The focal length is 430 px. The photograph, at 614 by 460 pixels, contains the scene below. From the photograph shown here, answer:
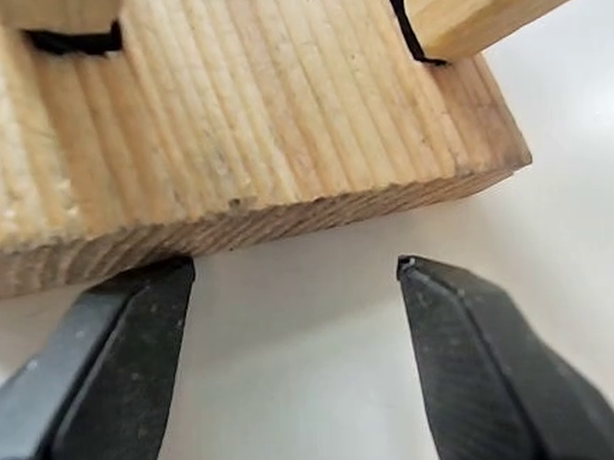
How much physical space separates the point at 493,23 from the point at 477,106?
0.98 inches

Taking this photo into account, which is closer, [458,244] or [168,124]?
[168,124]

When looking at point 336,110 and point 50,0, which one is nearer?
point 50,0

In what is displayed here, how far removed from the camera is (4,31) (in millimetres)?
75

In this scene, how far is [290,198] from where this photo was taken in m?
0.089

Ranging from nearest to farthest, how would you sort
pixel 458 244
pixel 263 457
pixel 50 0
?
1. pixel 50 0
2. pixel 263 457
3. pixel 458 244

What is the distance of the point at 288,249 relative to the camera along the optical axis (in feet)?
0.373

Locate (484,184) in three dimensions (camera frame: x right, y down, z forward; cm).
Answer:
(5.9, -1.5, 14.1)

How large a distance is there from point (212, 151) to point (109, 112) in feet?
0.062

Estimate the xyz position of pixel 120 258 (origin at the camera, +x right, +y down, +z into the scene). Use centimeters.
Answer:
(-3.4, 0.5, 7.9)

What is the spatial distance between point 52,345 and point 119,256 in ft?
0.071

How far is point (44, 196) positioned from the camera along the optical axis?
0.069 meters

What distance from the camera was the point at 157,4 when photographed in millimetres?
91

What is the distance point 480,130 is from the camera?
12.6 cm

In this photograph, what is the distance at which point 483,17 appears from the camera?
0.108m

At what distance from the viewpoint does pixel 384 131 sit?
108 mm

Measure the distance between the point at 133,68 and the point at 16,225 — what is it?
3.6 centimetres

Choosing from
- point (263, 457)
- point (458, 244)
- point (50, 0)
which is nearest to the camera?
point (50, 0)

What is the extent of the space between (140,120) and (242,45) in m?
0.031

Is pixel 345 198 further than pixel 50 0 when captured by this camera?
Yes

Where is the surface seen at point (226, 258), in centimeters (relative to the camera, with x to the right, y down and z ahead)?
(-2.0, 0.7, 10.6)

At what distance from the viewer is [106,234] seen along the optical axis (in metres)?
0.071
